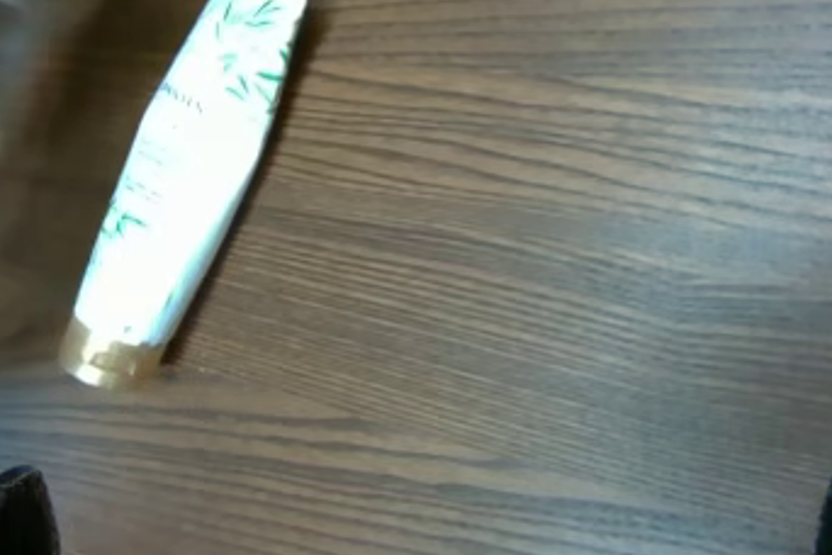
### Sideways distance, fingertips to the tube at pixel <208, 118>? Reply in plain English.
The sideways correction needed to align the end effector with the tube is 10.7 centimeters to the left.

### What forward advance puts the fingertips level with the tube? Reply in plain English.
The forward offset of the tube from the gripper's fingertips along the tool axis is 28.7 centimeters.

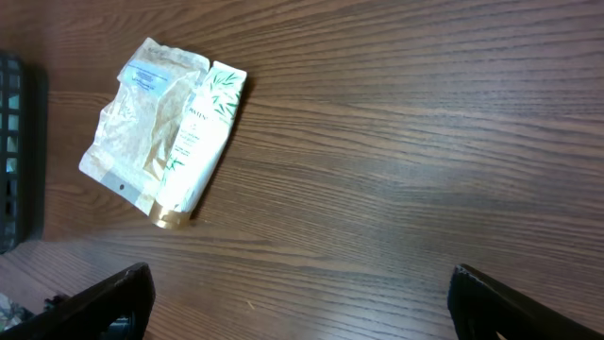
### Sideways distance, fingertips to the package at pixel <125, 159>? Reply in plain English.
The sideways correction needed to align the end effector with the package at pixel <125, 159> is 24.5 centimeters to the left.

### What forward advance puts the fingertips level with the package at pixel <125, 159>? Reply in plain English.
The forward offset of the package at pixel <125, 159> from the gripper's fingertips along the tool axis is 31.8 centimeters.

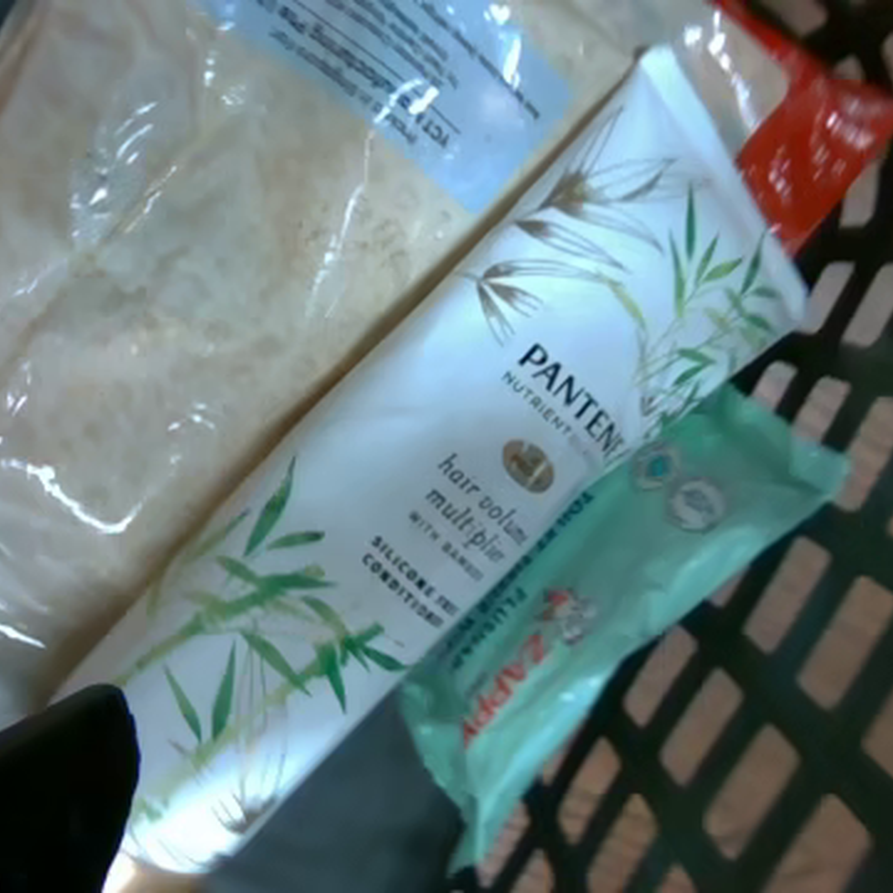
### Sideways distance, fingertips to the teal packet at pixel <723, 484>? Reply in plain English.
The sideways correction needed to align the end effector with the teal packet is 4.3 centimeters to the right.

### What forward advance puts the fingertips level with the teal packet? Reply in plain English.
The forward offset of the teal packet from the gripper's fingertips along the tool axis is 9.8 centimeters.

